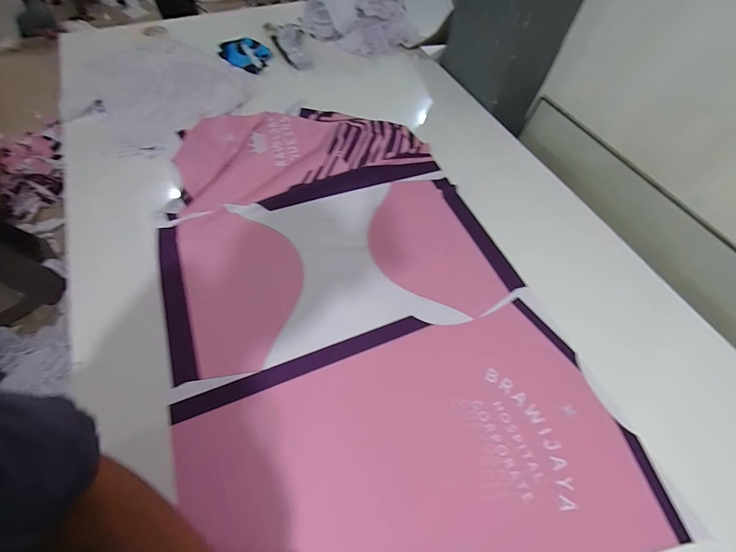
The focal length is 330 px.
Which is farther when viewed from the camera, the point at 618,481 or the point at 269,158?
the point at 269,158

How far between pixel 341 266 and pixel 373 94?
0.74m

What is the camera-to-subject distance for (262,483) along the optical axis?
1.837 ft

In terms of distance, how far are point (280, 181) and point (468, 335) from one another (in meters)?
0.59

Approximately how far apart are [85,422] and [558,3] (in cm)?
128.7

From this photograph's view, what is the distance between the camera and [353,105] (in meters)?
1.16

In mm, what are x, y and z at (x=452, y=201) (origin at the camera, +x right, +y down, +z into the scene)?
(220, -195, 861)

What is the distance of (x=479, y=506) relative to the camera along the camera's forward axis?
21.53 inches

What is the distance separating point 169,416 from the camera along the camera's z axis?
0.58 m

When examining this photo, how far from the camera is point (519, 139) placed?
3.756 feet

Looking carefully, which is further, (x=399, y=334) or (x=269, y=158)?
(x=269, y=158)

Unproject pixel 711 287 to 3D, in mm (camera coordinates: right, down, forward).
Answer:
(870, 30, 839)

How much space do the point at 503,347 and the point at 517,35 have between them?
84.9cm

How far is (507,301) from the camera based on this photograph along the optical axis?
732mm

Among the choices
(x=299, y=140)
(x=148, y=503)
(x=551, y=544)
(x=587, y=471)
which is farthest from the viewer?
(x=299, y=140)

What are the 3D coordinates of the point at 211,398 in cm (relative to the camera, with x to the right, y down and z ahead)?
(-28.3, 22.2, 60.0)

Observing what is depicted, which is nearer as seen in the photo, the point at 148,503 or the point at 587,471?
the point at 148,503

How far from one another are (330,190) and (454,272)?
383 mm

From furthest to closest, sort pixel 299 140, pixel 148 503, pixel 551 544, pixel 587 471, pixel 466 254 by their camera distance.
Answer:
pixel 299 140
pixel 466 254
pixel 587 471
pixel 551 544
pixel 148 503

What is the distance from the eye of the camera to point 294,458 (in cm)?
58.4

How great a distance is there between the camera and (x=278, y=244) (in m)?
0.78

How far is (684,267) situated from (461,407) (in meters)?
0.77

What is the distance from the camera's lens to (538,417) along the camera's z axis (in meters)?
0.60
